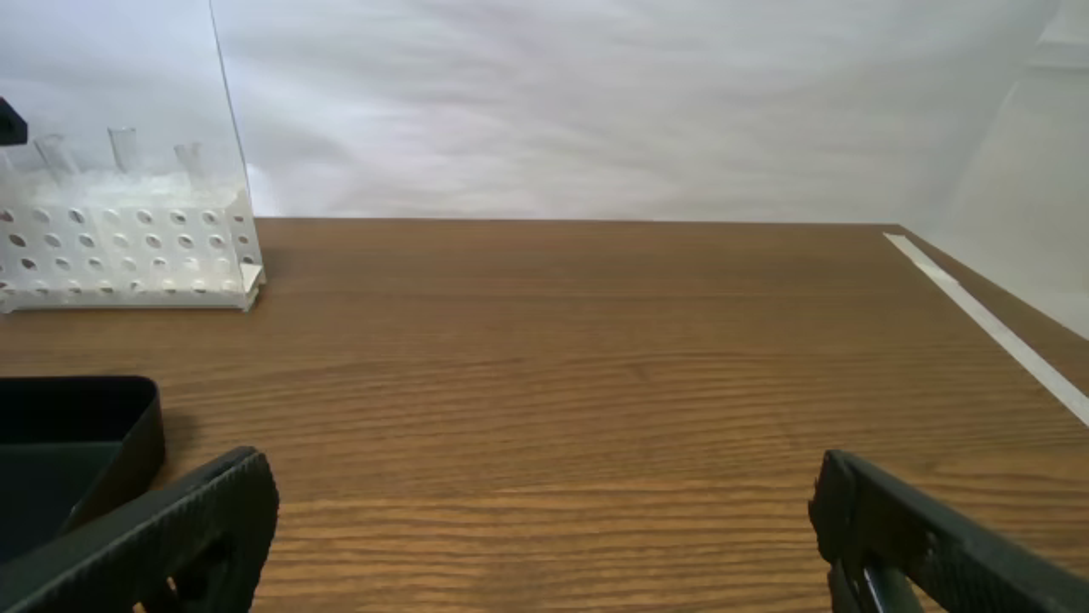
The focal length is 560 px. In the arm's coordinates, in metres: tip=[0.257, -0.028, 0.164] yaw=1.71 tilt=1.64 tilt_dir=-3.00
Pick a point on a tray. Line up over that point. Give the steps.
Tray: at (68, 443)
Spot straight below the gripper: below the image
Error right in the image ~ -0.269 m
Error up in the image ~ 0.142 m
Image right, in the arm's axes = (cos(yaw), sin(yaw)) = (cos(1.71), sin(1.71)) = (-0.139, 0.990)
Image up, in the arm's axes = (-sin(yaw), cos(yaw)) = (-0.990, -0.139)
Move = error right * image right + error up * image up = -0.269 * (-0.139, 0.990) + 0.142 * (-0.990, -0.139) = (-0.103, -0.286) m
New position = tip + move = (0.257, -0.028) + (-0.103, -0.286) = (0.154, -0.314) m
Length of the move = sqrt((-0.103)**2 + (-0.286)**2) = 0.304 m
Already lined up (within 0.02 m)? 0.304 >= 0.02, so no
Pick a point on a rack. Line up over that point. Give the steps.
Rack: at (128, 256)
Spot straight below the gripper: below the image
Error right in the image ~ -0.320 m
Error up in the image ~ 0.280 m
Image right, in the arm's axes = (cos(yaw), sin(yaw)) = (cos(1.71), sin(1.71)) = (-0.139, 0.990)
Image up, in the arm's axes = (-sin(yaw), cos(yaw)) = (-0.990, -0.139)
Move = error right * image right + error up * image up = -0.320 * (-0.139, 0.990) + 0.280 * (-0.990, -0.139) = (-0.233, -0.356) m
New position = tip + move = (0.257, -0.028) + (-0.233, -0.356) = (0.024, -0.384) m
Length of the move = sqrt((-0.233)**2 + (-0.356)**2) = 0.425 m
Already lined up (within 0.02 m)? 0.425 >= 0.02, so no
